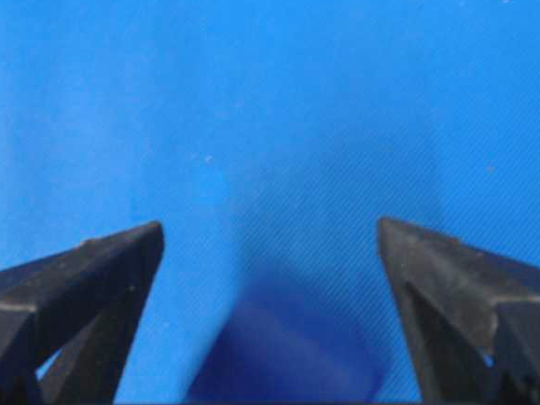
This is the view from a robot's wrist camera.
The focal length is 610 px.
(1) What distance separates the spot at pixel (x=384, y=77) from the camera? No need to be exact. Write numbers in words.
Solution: two hundred four millimetres
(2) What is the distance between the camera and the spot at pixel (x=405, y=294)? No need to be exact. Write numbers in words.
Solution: one hundred thirty-five millimetres
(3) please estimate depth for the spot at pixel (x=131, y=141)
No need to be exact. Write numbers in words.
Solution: two hundred eight millimetres
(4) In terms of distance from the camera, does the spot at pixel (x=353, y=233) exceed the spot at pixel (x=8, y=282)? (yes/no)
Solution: yes
